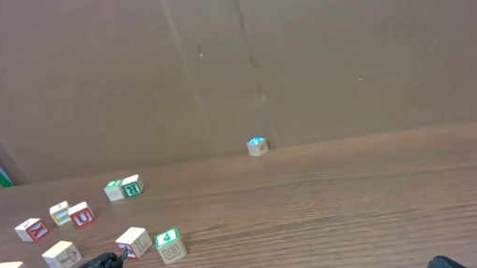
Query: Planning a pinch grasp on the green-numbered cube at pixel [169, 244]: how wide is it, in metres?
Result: 0.029m
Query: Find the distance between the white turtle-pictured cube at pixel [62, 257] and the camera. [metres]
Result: 0.422m
